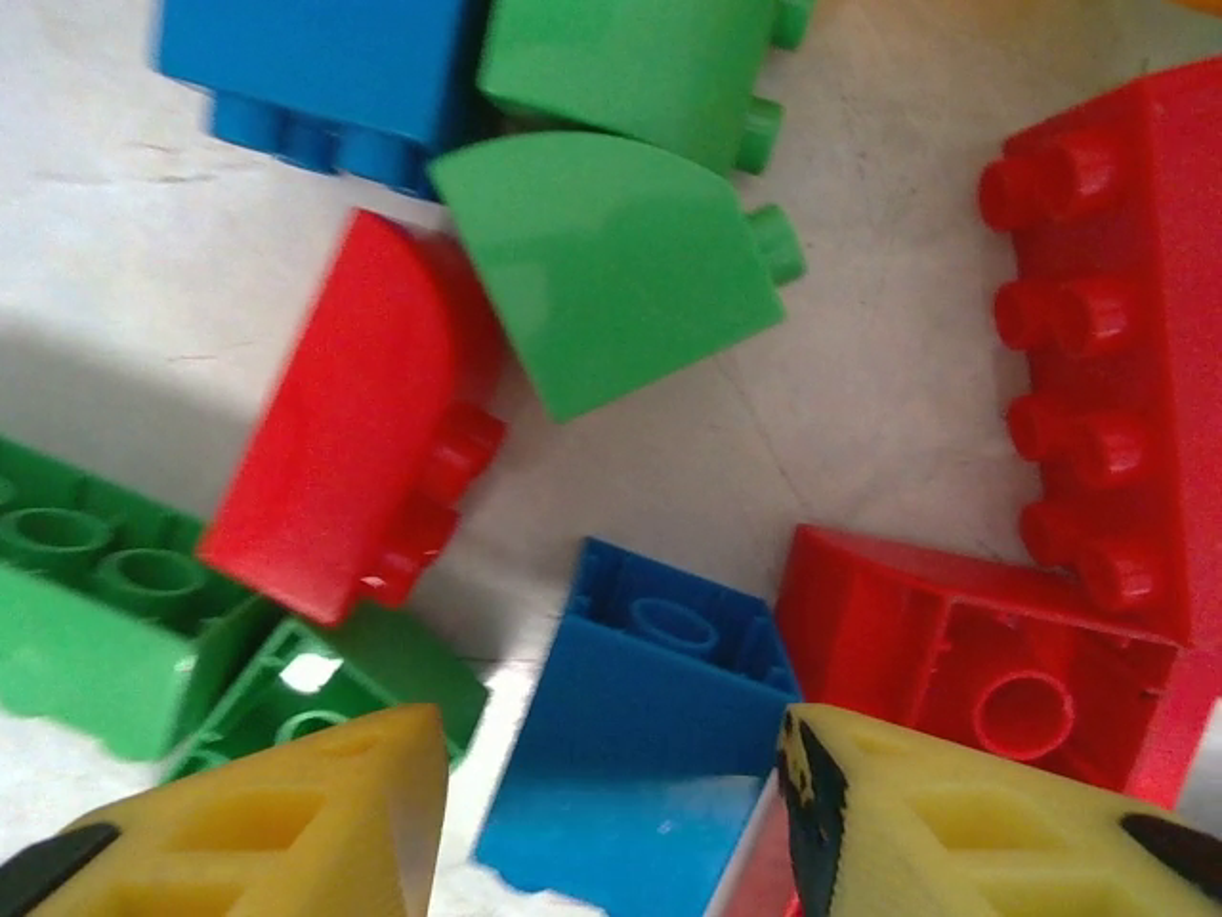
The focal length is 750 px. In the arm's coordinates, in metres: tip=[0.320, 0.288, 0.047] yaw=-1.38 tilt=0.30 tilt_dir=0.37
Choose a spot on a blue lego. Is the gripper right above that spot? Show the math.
Blue lego: at (642, 759)
Spot straight below the gripper: (614, 742)
Offset right in the image ≈ 0.004 m
Offset up in the image ≈ -0.002 m
Image right, in the arm's axes = (cos(yaw), sin(yaw)) = (cos(-1.38), sin(-1.38)) = (0.190, -0.982)
Image up, in the arm's axes = (-sin(yaw), cos(yaw)) = (0.982, 0.190)
Move = offset right × image right + offset up × image up = 0.004 × (0.190, -0.982) + (-0.002) × (0.982, 0.190) = (-0.001, -0.004) m
New position = tip + move = (0.320, 0.288) + (-0.001, -0.004) = (0.319, 0.284) m
Length of the move = √((-0.001)² + (-0.004)²) = 0.004 m
Lined up (within 0.02 m)? 0.004 < 0.02, so yes
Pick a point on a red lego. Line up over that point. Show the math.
Red lego: at (375, 434)
Spot straight below the gripper: (614, 742)
Offset right in the image ≈ -0.027 m
Offset up in the image ≈ 0.039 m
Image right, in the arm's axes = (cos(yaw), sin(yaw)) = (cos(-1.38), sin(-1.38)) = (0.190, -0.982)
Image up, in the arm's axes = (-sin(yaw), cos(yaw)) = (0.982, 0.190)
Move = offset right × image right + offset up × image up = -0.027 × (0.190, -0.982) + 0.039 × (0.982, 0.190) = (0.033, 0.034) m
New position = tip + move = (0.320, 0.288) + (0.033, 0.034) = (0.353, 0.322) m
Length of the move = √(0.033² + 0.034²) = 0.047 m
Lined up before moving (within 0.02 m)? 0.047 ≥ 0.02, so no
